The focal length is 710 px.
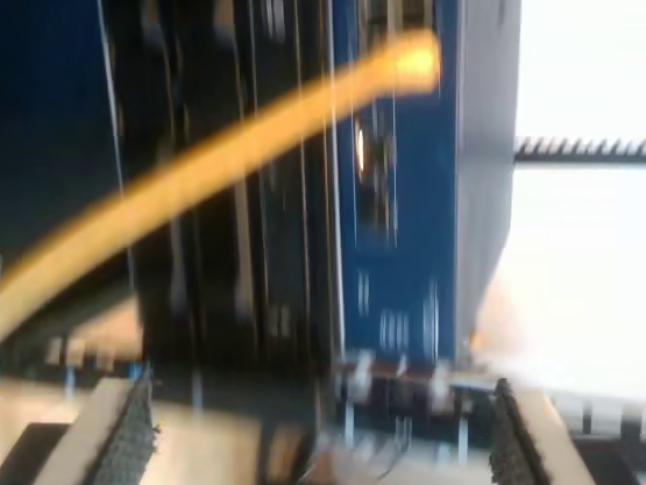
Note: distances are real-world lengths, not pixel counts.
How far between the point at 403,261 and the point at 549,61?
0.718m

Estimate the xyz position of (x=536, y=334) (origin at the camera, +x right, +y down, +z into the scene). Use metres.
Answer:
(0.317, 0.137, 1.060)

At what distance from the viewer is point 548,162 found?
3.093 feet

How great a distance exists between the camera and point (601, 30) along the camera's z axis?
0.901 metres

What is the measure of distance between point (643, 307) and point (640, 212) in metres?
0.146

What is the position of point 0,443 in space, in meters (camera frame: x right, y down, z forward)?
(-0.158, 0.099, 0.354)

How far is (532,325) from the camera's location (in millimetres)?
1056

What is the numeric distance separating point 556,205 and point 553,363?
25.3 centimetres

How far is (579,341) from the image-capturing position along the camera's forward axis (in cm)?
104.7

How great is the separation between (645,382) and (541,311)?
0.589 ft

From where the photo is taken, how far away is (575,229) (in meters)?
0.981

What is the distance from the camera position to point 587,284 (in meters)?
1.011

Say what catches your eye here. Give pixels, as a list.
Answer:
- cable (191, 177)

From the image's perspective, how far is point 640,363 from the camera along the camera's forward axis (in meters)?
1.033

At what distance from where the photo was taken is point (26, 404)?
0.367 m
